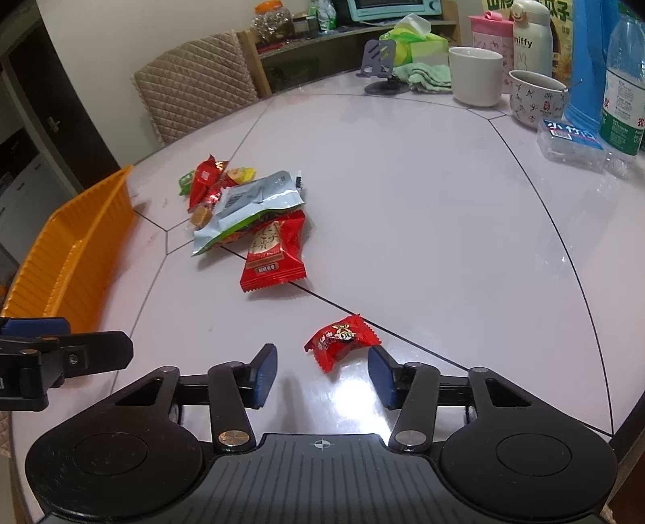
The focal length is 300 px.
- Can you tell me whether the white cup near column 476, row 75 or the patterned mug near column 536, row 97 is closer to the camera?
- The patterned mug.
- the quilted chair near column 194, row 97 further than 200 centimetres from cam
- No.
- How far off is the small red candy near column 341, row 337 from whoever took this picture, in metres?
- 0.172 metres.
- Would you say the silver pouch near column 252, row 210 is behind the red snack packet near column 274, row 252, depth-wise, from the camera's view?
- Yes.
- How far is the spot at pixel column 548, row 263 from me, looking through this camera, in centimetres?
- 18.6 centimetres.
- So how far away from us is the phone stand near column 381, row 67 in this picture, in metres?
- 0.401 metres.
